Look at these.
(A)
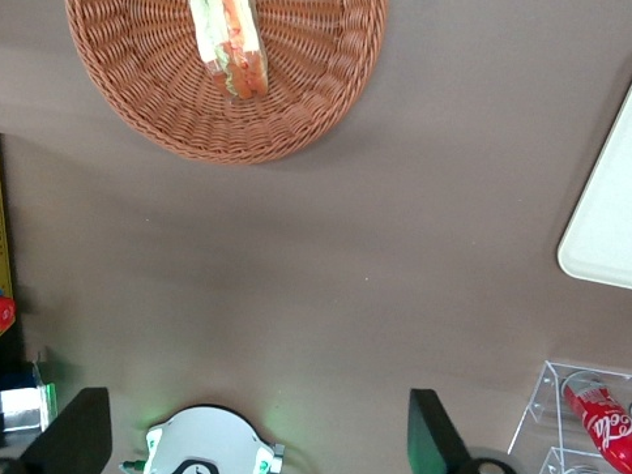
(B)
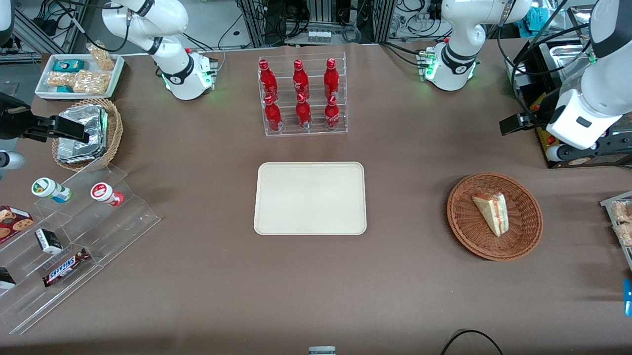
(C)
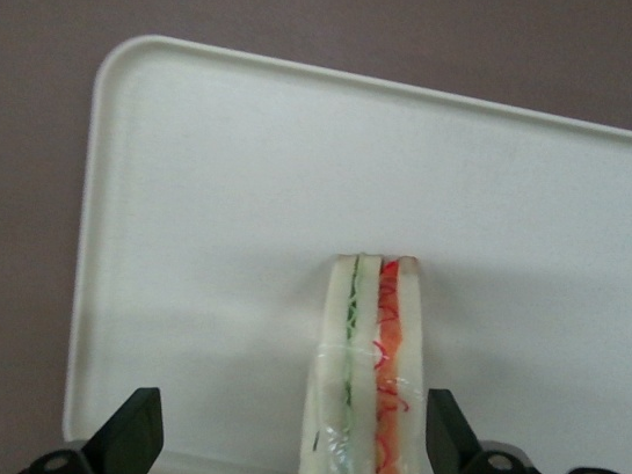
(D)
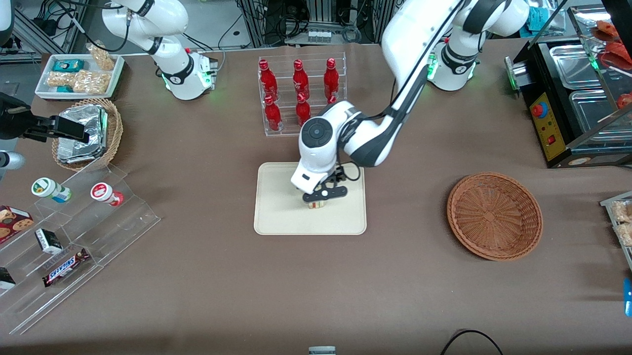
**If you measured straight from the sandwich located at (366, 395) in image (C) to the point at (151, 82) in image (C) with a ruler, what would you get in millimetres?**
Around 202 mm.

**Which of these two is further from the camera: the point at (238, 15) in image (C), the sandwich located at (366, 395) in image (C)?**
The point at (238, 15) in image (C).

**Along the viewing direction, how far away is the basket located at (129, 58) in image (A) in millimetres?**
Around 516 mm.

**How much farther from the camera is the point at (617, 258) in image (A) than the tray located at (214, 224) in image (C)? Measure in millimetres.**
335 mm.

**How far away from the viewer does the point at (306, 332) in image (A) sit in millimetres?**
Around 668 mm.

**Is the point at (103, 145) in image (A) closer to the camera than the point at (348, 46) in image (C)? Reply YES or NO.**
NO.

